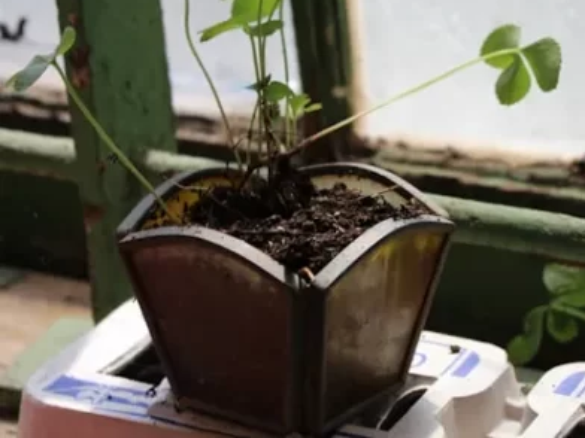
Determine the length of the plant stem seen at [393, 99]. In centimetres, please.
about 7.6 centimetres
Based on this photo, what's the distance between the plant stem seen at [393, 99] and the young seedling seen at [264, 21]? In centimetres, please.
about 4.5 centimetres
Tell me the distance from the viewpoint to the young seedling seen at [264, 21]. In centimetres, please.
about 57.0 centimetres
